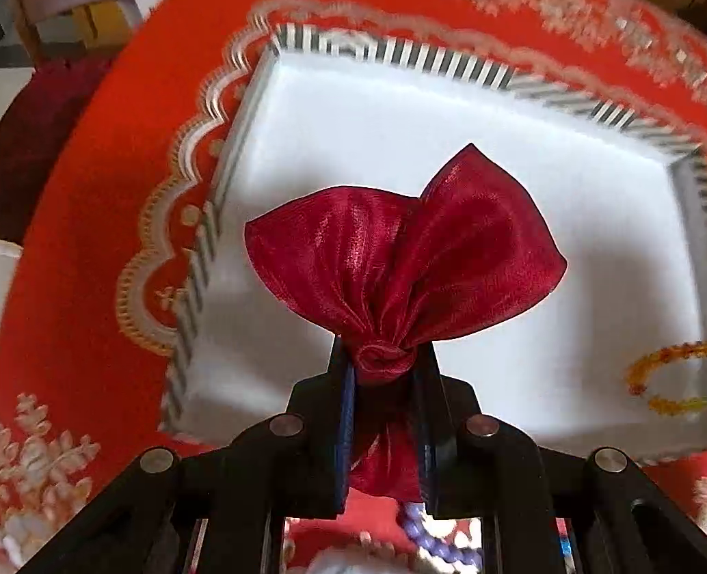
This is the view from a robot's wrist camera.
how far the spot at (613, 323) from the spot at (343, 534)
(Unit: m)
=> 0.189 meters
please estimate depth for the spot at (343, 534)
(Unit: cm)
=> 17.3 centimeters
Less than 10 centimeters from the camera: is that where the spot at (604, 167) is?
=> nope
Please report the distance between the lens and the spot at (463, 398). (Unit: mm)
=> 90 millimeters
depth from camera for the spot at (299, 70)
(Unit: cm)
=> 24.2 centimeters
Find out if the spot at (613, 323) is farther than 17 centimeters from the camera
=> yep
